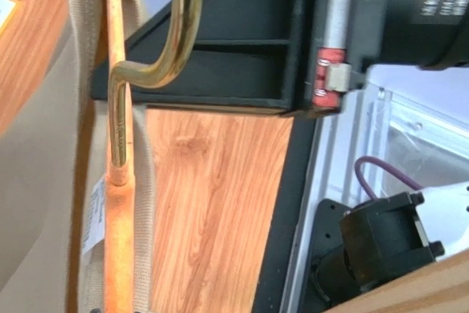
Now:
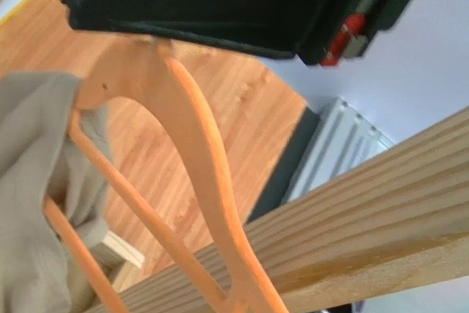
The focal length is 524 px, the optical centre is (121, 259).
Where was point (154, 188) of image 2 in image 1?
[155, 228]
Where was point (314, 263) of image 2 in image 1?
moved
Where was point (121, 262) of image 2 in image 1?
out of view
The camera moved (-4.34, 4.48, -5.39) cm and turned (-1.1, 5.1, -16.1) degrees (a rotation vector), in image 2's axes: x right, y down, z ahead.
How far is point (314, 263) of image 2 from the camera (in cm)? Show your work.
Same point in image 1: it moved, so can't triangulate
Depth by eye ≈ 15.7 cm
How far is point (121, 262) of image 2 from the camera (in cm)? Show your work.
Same point in image 1: out of view, so can't triangulate
Depth by eye ≈ 53.2 cm
